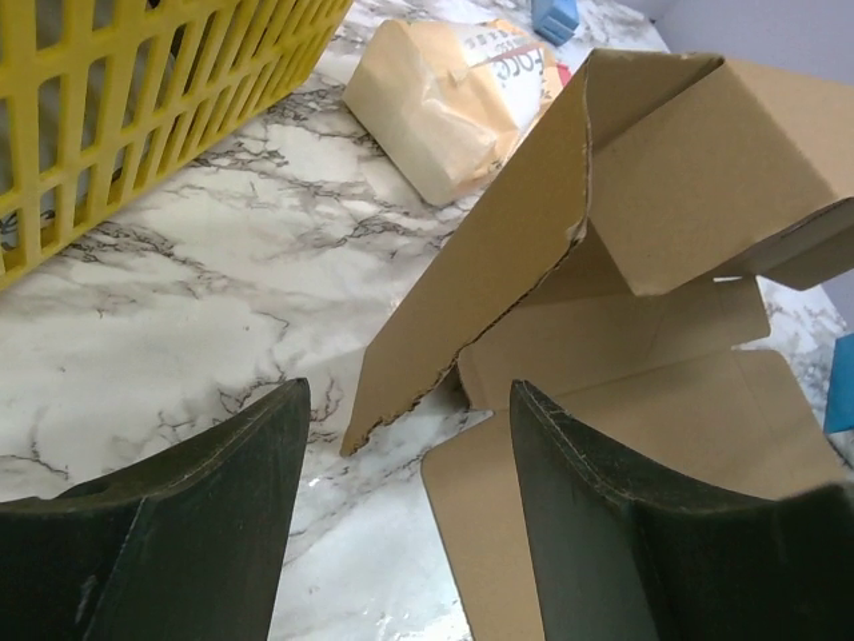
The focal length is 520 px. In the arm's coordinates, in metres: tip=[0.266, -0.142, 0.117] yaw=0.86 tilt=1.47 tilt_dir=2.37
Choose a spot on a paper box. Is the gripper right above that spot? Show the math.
Paper box: at (674, 179)
Going straight down, the gripper lands at: (300, 483)
Error right in the picture ≈ 0.061 m
Error up in the picture ≈ 0.061 m
Picture right, in the arm's axes = (cos(yaw), sin(yaw)) = (cos(0.86), sin(0.86)) = (0.652, 0.758)
Picture up, in the arm's axes = (-sin(yaw), cos(yaw)) = (-0.758, 0.652)
Move = error right · picture right + error up · picture up = 0.061 · (0.652, 0.758) + 0.061 · (-0.758, 0.652) = (-0.006, 0.086) m
Goal = tip + move = (0.266, -0.142) + (-0.006, 0.086) = (0.260, -0.056) m
Length of the move = √((-0.006)² + 0.086²) = 0.086 m
Lined up (within 0.02 m)? 0.086 ≥ 0.02, so no
